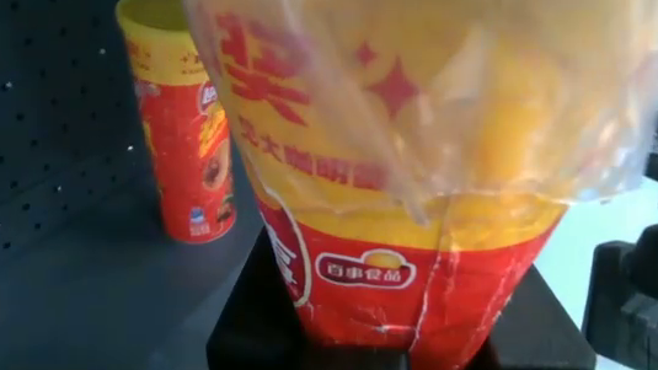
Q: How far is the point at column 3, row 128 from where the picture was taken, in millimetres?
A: 287 mm
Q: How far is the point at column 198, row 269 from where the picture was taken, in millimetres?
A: 358 mm
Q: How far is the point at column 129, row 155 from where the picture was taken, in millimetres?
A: 399 mm
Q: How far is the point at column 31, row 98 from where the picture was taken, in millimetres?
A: 294 mm
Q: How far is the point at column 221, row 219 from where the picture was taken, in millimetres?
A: 376 mm
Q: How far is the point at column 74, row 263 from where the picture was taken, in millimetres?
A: 344 mm
